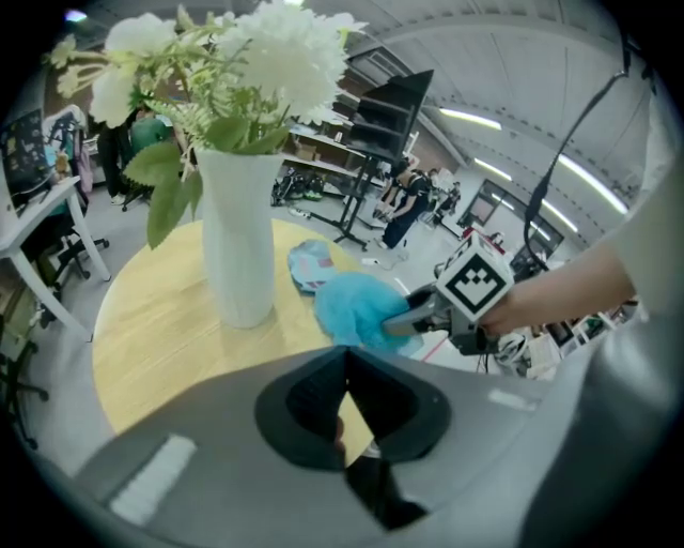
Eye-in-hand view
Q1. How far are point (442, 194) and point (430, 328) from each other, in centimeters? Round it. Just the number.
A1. 647

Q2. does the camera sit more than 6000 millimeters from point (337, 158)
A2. no

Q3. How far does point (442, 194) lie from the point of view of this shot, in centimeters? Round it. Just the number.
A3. 499

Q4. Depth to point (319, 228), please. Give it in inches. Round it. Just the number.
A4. 79

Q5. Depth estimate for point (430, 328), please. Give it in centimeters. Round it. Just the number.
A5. 20

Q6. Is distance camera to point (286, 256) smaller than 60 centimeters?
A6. yes

